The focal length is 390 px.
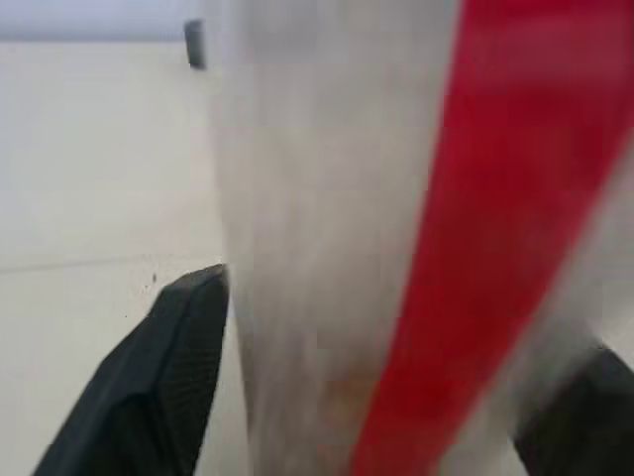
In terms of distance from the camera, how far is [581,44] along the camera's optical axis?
0.320ft

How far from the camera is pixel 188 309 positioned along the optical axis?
0.070m

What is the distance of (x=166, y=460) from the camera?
0.062 m

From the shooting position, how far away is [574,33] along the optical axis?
0.324 ft

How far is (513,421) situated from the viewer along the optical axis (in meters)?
0.080

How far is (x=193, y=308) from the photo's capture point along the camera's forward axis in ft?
0.232

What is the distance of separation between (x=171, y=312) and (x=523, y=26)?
0.111 meters

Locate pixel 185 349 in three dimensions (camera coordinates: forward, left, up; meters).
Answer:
(0.066, 0.022, -0.018)

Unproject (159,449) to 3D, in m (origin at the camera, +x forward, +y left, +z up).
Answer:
(0.061, 0.025, -0.033)

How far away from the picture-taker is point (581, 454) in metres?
0.065

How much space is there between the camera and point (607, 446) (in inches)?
2.49

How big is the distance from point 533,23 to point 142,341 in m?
0.120

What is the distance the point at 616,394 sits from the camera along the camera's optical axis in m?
0.062

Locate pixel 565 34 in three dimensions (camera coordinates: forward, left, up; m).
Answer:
(0.099, -0.064, 0.053)
